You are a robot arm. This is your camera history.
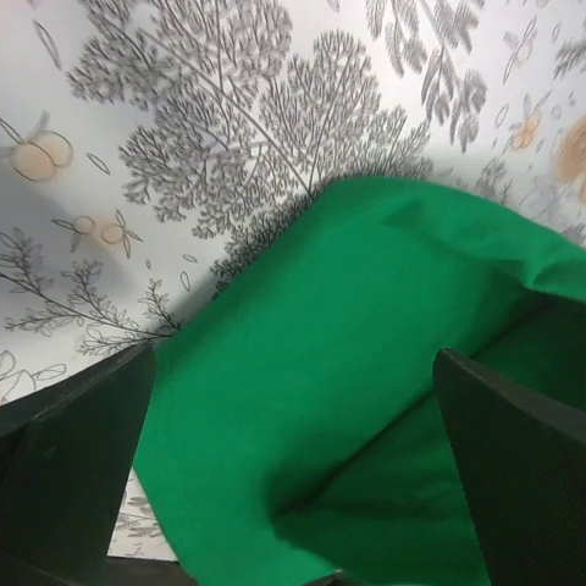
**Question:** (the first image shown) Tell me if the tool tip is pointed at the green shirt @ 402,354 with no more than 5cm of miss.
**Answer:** No

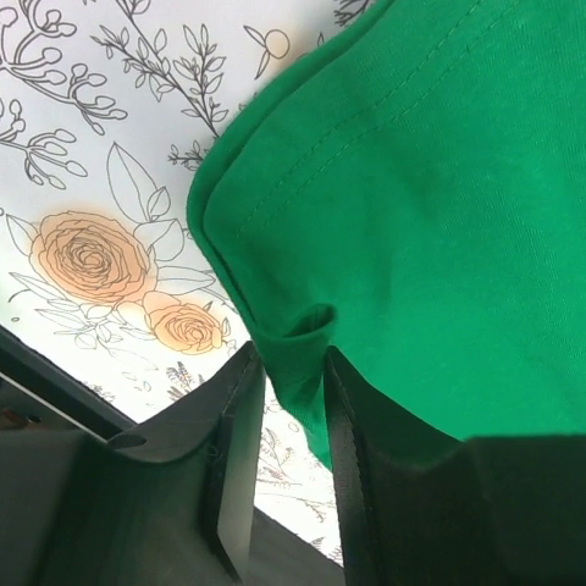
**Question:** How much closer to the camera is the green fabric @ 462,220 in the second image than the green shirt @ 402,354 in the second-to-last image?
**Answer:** 11.4cm

